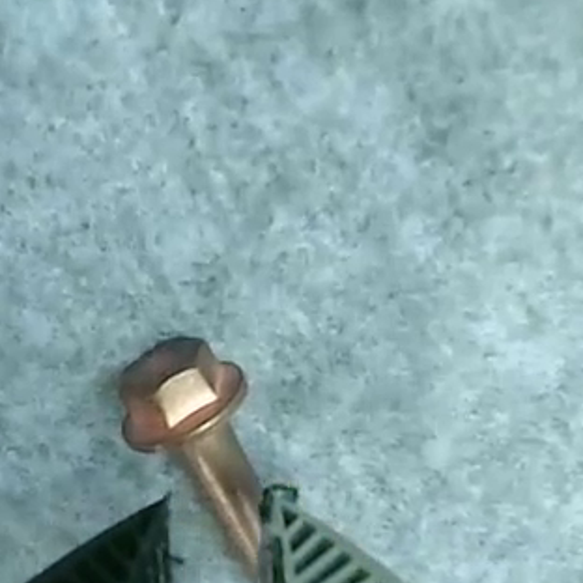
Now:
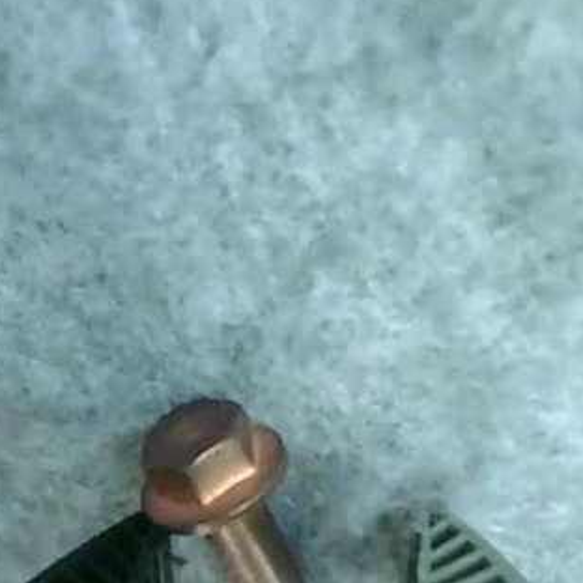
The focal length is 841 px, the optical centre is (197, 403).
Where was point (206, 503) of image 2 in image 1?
moved
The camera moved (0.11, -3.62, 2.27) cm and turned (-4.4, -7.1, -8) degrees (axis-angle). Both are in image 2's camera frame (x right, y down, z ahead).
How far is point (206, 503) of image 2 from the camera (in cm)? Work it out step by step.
Same point in image 1: it moved, so can't triangulate
Depth ≈ 12.2 cm
